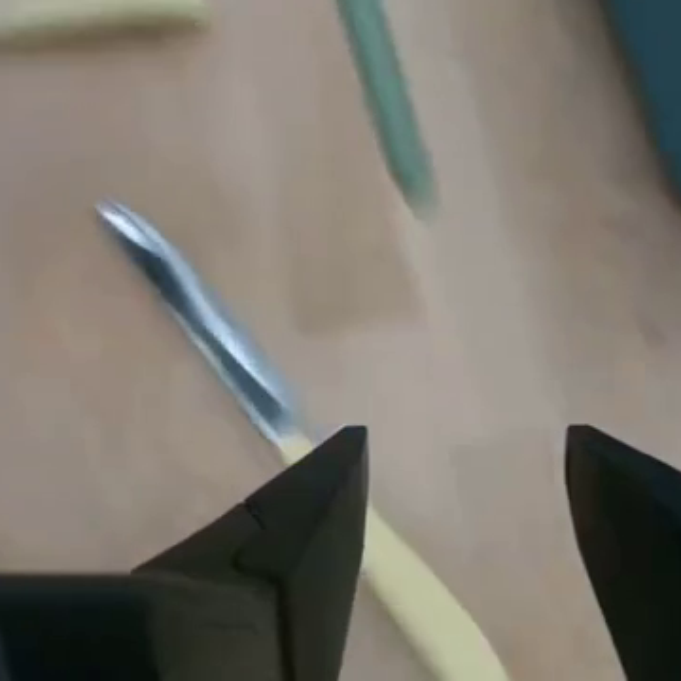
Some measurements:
### I need to line up with the yellow knife near 224,369. How far sideways? No need to be exact. Reply in plain English.
72 mm to the left to line up with the yellow knife near 224,369.

### how far forward along the tool axis is the yellow knife near 224,369 relative to the finger tips
No need to be exact. Tell me briefly.
About 93 mm.

